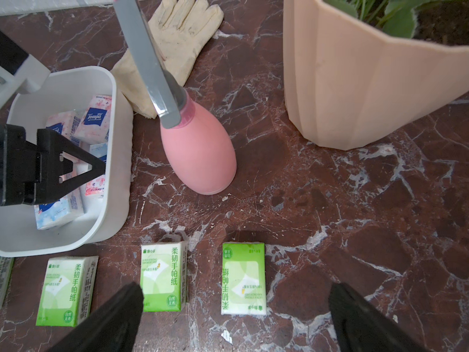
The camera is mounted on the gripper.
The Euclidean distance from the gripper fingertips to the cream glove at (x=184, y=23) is 44.0 centimetres.
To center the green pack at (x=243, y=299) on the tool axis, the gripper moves 0.7 centimetres right and 13.0 centimetres down.
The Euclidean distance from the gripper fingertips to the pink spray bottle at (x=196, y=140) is 12.9 centimetres.
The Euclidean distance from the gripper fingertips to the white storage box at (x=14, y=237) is 33.9 centimetres.
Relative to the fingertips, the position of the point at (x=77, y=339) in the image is lower.
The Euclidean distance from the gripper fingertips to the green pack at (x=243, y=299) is 15.4 centimetres.
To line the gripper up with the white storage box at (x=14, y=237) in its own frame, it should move 29.5 centimetres left and 9.6 centimetres down.
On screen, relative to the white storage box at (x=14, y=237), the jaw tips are lower.
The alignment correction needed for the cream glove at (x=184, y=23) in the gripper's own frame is 10.1 centimetres left and 16.4 centimetres up.
